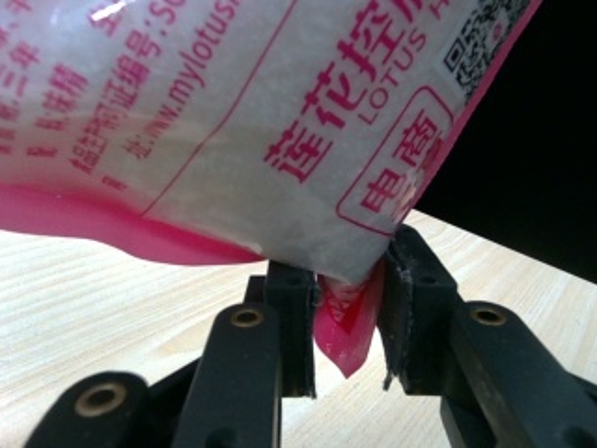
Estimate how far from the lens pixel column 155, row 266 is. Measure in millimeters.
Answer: 238 millimeters
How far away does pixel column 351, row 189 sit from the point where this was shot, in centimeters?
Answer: 7.0 centimeters
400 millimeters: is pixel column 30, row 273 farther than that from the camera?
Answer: no
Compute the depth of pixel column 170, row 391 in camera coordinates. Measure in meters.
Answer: 0.064 meters
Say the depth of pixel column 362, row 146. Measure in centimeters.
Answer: 6.6 centimeters
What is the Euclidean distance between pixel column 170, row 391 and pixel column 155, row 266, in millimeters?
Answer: 185 millimeters
